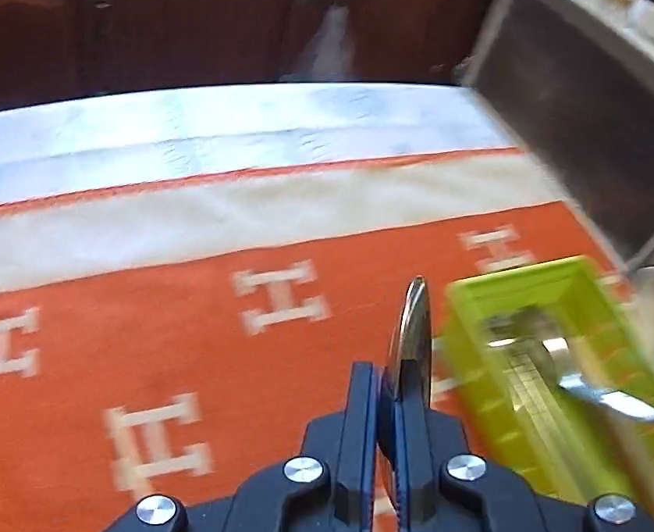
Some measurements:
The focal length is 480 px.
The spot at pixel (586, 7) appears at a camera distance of 63.9 cm.
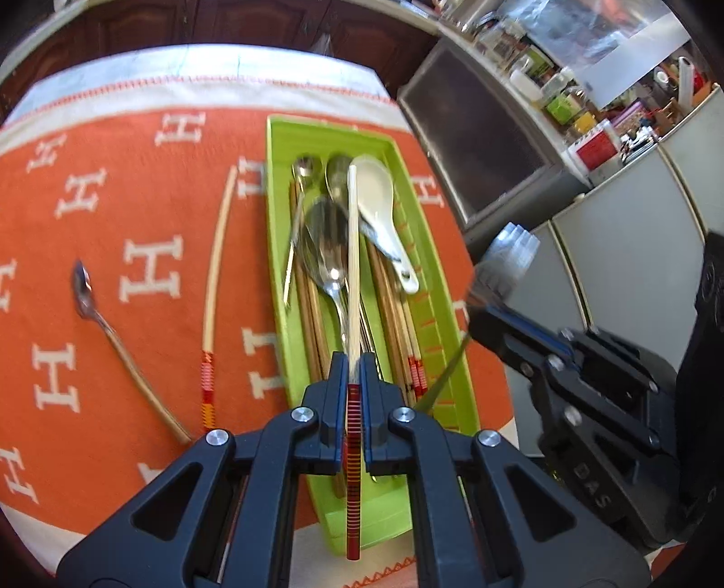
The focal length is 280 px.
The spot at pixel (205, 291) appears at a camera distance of 16.6 cm.
